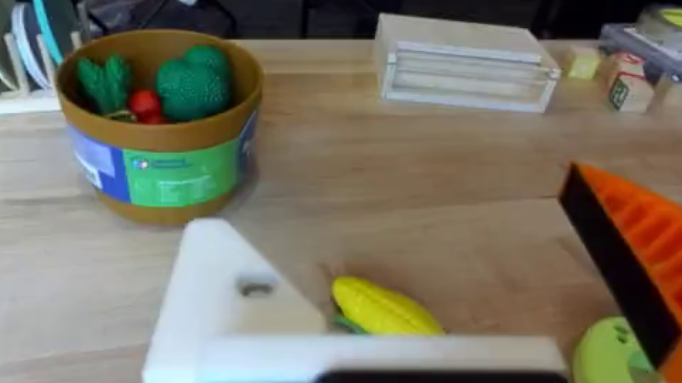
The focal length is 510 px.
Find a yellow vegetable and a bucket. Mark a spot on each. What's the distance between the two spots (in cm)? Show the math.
Yellow vegetable: pixel (378, 308), depth ≈ 30.8 cm
Bucket: pixel (164, 168), depth ≈ 33.3 cm
Offset across the image ≈ 15.9 cm
Depth offset = 33.3 - 30.8 = 2.5 cm
Total distance = √(offset across the image² + depth offset²) = √(15.9² + 2.5²) = 16.1 cm
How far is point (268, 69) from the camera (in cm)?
58.2
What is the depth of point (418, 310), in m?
0.307
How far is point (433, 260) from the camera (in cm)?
38.1
